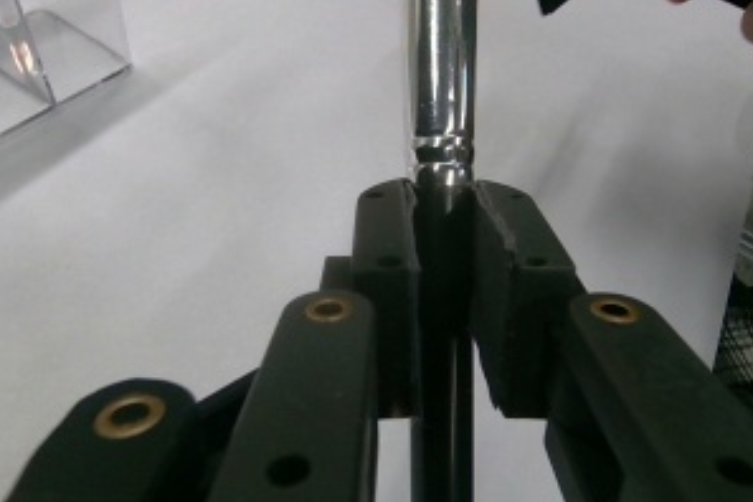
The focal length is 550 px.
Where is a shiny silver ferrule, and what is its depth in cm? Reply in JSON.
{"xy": [429, 64], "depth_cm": 9.1}
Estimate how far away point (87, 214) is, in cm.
20.3
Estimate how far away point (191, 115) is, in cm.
24.2
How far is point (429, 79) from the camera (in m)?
0.092
